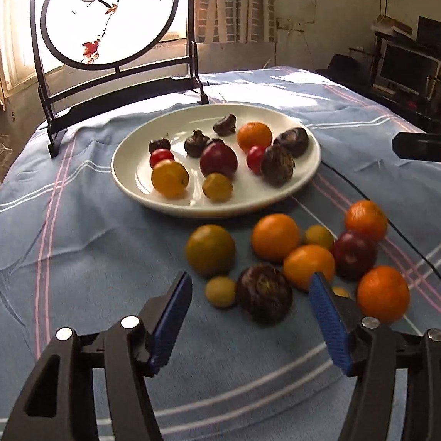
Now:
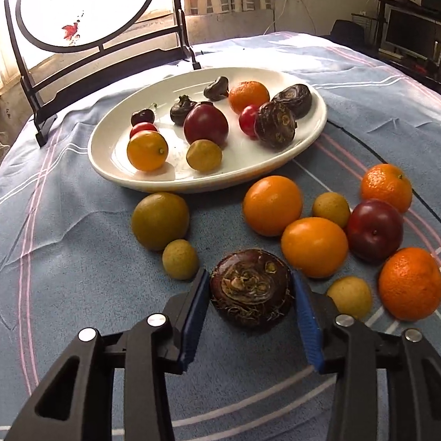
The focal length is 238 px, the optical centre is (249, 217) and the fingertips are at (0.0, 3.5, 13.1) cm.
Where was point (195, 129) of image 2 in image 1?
[210, 163]
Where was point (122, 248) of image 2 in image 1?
[146, 260]
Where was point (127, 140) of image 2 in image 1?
[148, 165]
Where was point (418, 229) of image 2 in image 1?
[392, 254]
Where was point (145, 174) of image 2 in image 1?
[166, 199]
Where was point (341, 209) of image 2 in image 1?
[327, 238]
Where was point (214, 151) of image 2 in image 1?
[227, 184]
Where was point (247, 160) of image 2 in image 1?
[253, 193]
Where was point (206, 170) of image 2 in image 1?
[219, 200]
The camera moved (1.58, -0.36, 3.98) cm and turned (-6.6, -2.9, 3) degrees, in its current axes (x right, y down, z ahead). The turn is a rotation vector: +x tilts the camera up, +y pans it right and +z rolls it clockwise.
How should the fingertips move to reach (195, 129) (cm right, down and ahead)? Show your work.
Same point in image 1: (210, 163)
Lens distortion: too large to triangulate
Estimated depth ≈ 19.0 cm
Right of the camera ≈ -4.7 cm
Down from the camera ≈ -7.5 cm
Offset = (right, down, depth) - fingertips = (-4.7, -7.5, 19.0) - (0.0, 3.5, 13.1) = (-4.7, -11.0, 5.9) cm
Between the fingers? no
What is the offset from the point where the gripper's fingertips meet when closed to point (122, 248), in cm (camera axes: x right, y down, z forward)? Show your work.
Same point in image 1: (146, 260)
Lens distortion: too large to triangulate
Estimated depth ≈ 15.4 cm
Right of the camera ≈ -9.2 cm
Down from the camera ≈ 2.3 cm
Offset = (right, down, depth) - fingertips = (-9.2, 2.3, 15.4) - (0.0, 3.5, 13.1) = (-9.2, -1.2, 2.3) cm
Between the fingers? no
